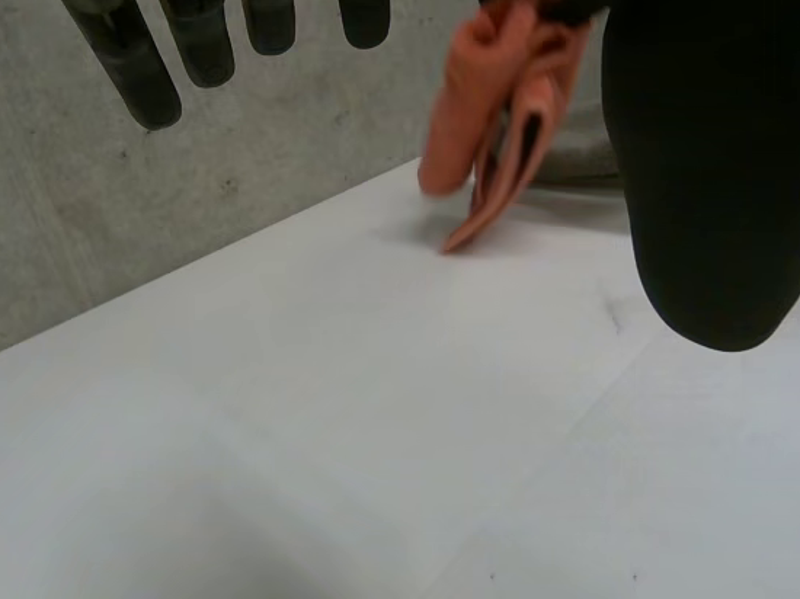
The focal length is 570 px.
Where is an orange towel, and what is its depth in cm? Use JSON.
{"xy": [517, 60], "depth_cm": 47.8}
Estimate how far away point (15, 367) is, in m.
0.556
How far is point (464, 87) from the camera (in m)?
0.505
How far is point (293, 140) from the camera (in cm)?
80.2
